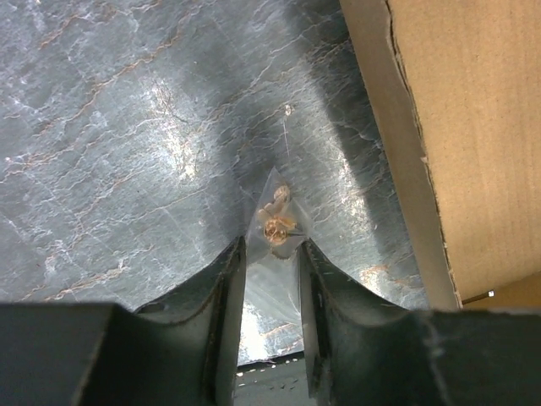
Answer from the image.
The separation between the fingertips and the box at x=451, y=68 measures one hundred two millimetres.
